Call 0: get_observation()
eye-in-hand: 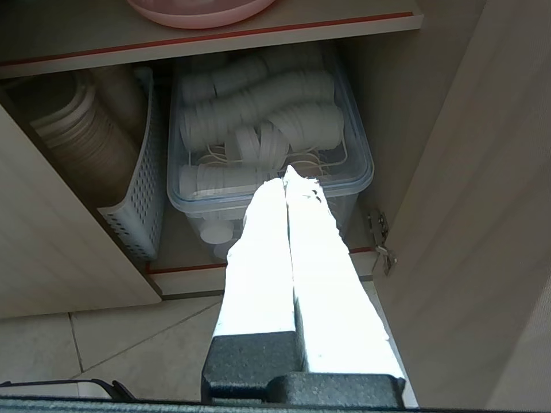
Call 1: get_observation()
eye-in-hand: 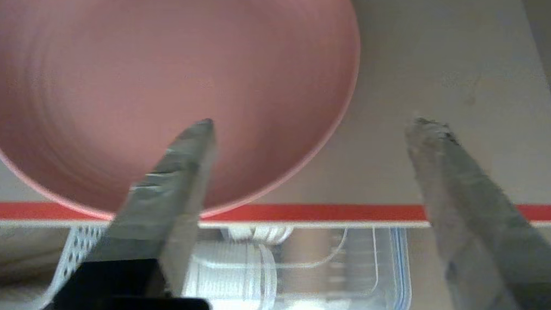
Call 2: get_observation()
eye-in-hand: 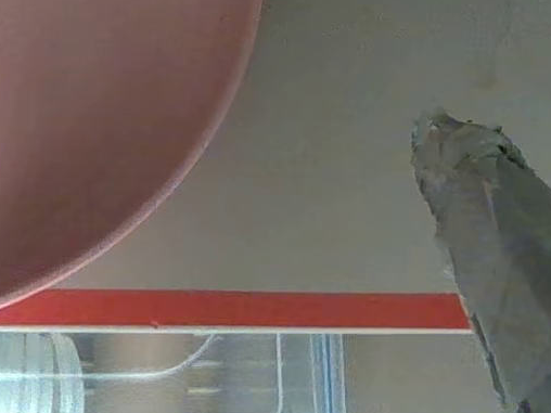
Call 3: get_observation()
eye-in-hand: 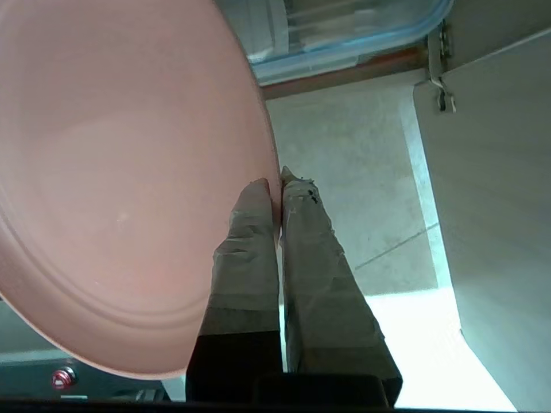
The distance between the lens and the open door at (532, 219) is 32.0 centimeters.
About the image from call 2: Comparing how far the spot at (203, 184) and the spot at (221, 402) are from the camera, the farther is the spot at (221, 402).
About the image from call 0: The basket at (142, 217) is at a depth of 63.2 centimeters.
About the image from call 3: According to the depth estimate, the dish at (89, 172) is 18.6 centimeters from the camera.
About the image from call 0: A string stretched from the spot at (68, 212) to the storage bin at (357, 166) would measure 38.3 centimeters.
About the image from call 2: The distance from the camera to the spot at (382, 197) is 21.0 centimeters.
